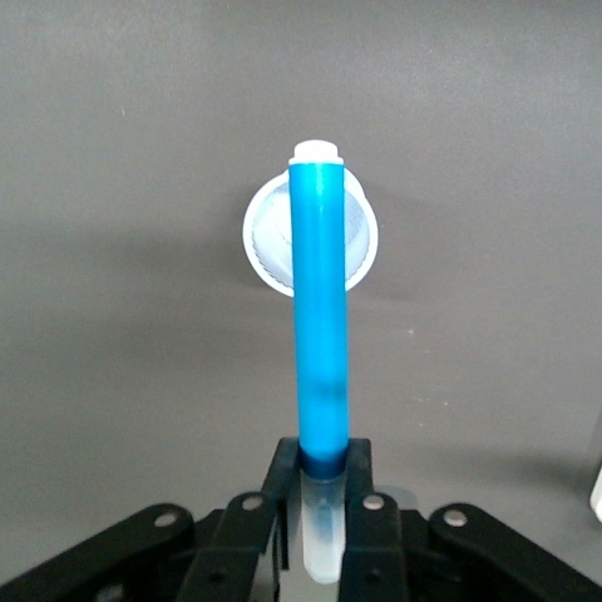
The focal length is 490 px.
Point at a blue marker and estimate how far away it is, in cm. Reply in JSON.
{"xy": [315, 168], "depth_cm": 12.6}
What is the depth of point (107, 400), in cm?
48.5
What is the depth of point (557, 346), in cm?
46.5
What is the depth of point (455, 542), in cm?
10.2
